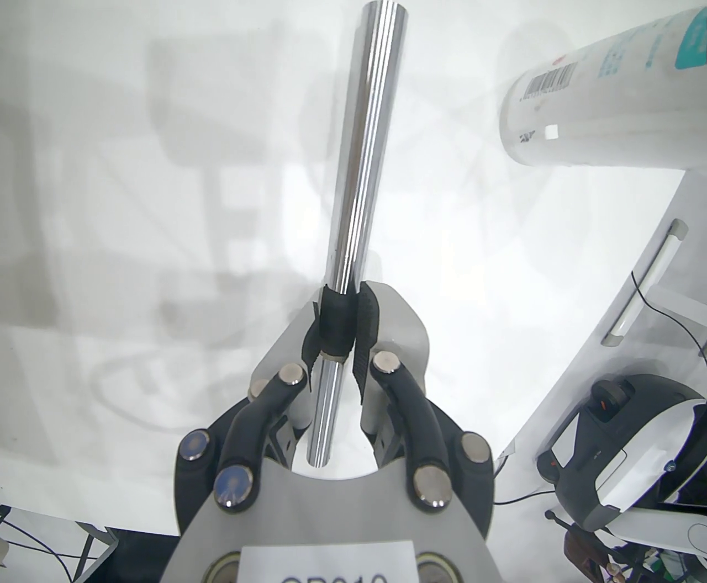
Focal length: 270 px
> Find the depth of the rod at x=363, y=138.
93 mm
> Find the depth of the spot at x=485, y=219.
130 mm
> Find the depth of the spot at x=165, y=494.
194 mm
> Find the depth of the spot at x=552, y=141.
94 mm
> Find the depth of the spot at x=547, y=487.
1177 mm
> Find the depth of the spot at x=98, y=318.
131 mm
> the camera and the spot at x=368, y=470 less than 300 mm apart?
Yes
